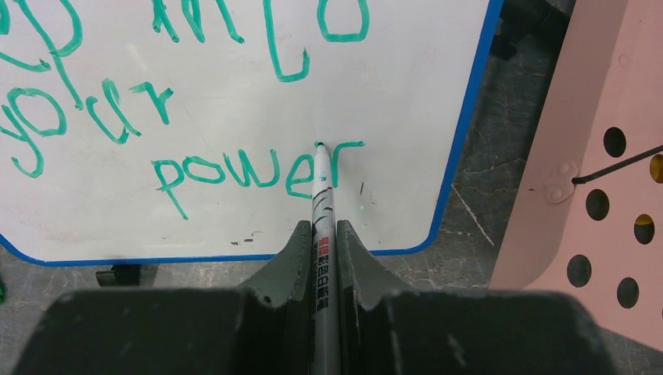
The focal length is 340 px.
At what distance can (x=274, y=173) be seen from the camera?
19.3 cm

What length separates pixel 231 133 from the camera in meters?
0.176

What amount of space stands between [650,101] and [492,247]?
141 millimetres

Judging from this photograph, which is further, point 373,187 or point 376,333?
point 373,187

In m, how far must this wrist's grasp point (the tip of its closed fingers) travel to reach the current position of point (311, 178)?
0.053

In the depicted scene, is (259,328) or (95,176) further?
(95,176)

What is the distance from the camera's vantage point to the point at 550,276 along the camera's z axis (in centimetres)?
19.5

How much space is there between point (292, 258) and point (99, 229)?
189 millimetres

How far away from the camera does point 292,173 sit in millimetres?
194

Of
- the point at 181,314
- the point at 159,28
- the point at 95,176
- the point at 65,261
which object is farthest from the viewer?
the point at 65,261

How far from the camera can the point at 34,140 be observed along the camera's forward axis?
175 millimetres

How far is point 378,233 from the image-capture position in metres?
0.230

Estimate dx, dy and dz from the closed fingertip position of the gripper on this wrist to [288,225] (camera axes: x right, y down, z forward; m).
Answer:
(-0.026, 0.007, 0.073)

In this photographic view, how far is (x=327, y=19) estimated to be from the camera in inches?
5.52

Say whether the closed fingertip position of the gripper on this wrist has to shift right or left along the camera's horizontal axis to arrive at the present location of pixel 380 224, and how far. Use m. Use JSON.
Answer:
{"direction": "right", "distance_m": 0.034}

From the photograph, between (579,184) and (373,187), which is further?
(373,187)

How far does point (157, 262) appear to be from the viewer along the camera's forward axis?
0.247 metres

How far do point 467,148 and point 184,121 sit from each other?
0.705 ft

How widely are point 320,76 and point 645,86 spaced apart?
223 mm

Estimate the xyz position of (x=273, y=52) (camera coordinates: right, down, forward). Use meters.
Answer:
(-0.025, -0.060, 0.148)

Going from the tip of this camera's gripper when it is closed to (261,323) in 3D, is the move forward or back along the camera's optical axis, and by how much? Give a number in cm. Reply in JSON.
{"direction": "back", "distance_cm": 11.8}

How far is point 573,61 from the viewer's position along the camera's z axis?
19.0 cm

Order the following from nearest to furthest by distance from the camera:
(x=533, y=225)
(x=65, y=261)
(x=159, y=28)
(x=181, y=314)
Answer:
1. (x=181, y=314)
2. (x=159, y=28)
3. (x=533, y=225)
4. (x=65, y=261)

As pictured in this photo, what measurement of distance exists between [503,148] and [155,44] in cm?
25.7

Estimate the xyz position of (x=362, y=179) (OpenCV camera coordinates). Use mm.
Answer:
(19, -6, 197)

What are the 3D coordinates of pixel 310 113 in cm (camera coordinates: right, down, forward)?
(-1.0, -3.8, 16.9)

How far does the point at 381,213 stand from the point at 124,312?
0.192 metres
